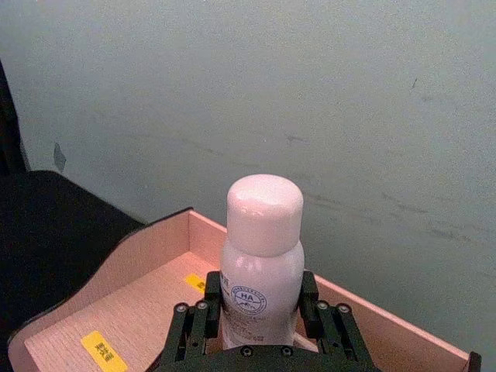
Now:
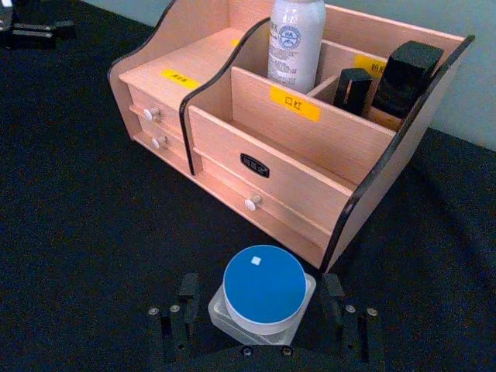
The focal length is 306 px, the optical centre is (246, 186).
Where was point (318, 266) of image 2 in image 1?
out of view
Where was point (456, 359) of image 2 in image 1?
out of view
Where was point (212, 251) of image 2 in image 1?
out of view
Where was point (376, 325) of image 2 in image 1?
on the gripper
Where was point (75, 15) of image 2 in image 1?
[44, 191]
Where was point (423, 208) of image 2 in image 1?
out of view
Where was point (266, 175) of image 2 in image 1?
out of view
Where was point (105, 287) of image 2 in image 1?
out of view
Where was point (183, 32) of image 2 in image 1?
[128, 269]
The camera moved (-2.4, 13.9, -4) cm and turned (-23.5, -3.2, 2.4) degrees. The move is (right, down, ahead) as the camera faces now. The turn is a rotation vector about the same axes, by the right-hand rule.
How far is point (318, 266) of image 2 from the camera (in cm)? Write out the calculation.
Same point in image 1: out of view, so can't triangulate
Estimated depth ≈ 25.5 cm
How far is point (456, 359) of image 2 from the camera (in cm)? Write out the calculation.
Same point in image 1: out of view, so can't triangulate
Estimated depth ≈ 21.1 cm
